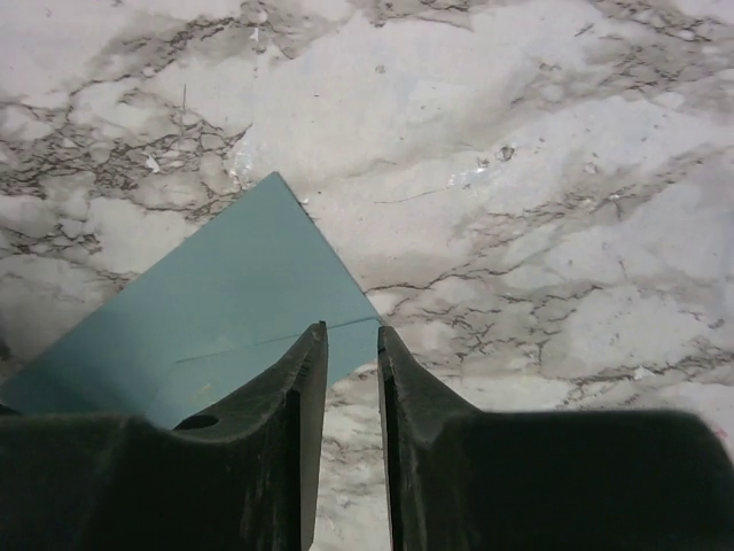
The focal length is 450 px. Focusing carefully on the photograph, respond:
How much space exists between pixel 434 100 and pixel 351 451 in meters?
0.195

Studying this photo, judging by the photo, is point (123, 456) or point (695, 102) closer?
point (123, 456)

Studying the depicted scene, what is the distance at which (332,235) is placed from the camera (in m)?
0.237

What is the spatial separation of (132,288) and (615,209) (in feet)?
0.855

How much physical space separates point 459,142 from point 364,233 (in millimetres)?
66

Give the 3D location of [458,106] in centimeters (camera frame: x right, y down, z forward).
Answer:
(4.3, -8.5, 22.1)

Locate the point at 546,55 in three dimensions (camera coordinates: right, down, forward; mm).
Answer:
(85, -107, 214)

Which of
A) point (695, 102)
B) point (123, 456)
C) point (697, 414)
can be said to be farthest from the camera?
point (697, 414)

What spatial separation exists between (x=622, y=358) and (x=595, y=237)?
66 millimetres

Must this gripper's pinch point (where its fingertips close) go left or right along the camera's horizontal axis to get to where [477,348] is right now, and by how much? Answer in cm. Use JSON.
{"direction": "right", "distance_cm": 6.3}

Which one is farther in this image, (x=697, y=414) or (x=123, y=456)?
(x=697, y=414)

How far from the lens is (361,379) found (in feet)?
0.815

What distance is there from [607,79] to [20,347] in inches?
13.95

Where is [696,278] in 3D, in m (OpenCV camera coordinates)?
(0.164, 0.000, 0.224)

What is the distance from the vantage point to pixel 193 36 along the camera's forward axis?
228 millimetres

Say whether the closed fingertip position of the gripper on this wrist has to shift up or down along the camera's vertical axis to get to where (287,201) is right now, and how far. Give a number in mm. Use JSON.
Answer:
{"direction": "up", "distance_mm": 60}

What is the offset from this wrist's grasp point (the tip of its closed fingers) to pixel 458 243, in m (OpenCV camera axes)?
(0.051, -0.037, 0.083)

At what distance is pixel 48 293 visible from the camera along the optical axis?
25.8 centimetres

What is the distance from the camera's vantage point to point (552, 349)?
0.775ft

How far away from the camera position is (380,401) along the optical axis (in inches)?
4.86

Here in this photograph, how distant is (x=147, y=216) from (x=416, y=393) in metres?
0.212

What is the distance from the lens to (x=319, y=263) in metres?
0.239

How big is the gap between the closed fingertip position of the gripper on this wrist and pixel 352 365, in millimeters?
101

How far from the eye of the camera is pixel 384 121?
0.226 m

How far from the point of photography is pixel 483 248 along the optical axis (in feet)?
0.758

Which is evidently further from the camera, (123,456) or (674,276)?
(674,276)

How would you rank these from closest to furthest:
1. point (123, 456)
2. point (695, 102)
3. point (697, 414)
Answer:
point (123, 456) < point (695, 102) < point (697, 414)
